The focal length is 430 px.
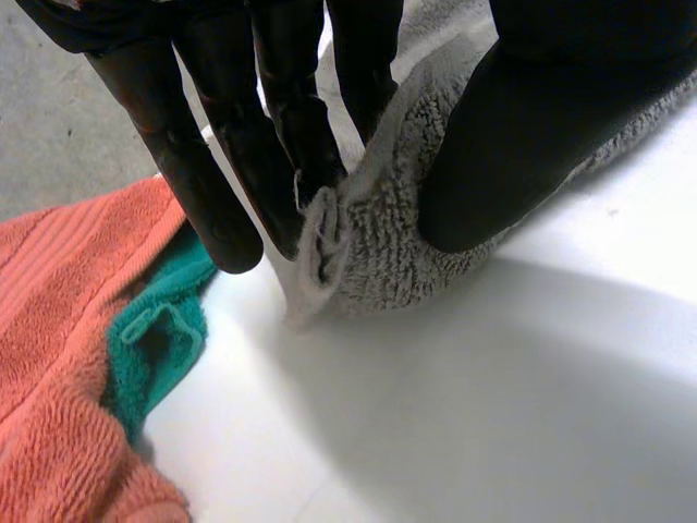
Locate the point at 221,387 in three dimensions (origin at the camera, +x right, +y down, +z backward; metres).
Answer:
(-0.051, 0.049, -0.170)

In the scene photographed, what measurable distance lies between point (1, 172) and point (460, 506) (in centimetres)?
59.2

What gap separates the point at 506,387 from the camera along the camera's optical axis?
0.364ft

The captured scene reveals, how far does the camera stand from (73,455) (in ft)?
0.442

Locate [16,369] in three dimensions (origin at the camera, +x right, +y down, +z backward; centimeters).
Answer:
(-15.2, 4.8, -19.4)

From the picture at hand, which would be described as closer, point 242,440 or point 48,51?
point 242,440

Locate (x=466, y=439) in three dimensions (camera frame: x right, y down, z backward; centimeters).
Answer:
(3.0, 4.4, -10.8)

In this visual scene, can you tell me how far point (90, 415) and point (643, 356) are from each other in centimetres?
16.7

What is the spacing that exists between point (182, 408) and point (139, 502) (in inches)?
1.80

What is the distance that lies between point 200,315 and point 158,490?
86mm

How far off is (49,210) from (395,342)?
22.4 centimetres

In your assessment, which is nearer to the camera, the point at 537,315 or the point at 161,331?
the point at 537,315

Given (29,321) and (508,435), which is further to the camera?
(29,321)

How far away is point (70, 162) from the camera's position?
20.31 inches

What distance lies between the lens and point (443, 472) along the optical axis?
10.5 centimetres

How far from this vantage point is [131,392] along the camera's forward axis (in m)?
0.182

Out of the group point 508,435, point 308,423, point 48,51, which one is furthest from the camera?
point 48,51

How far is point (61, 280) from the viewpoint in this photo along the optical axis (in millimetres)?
218

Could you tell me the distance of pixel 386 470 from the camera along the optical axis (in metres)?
0.113

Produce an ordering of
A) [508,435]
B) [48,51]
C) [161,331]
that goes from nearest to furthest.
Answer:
[508,435] < [161,331] < [48,51]

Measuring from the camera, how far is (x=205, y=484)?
5.60 inches

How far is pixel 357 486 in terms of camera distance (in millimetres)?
114

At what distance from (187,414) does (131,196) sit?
14.5 cm
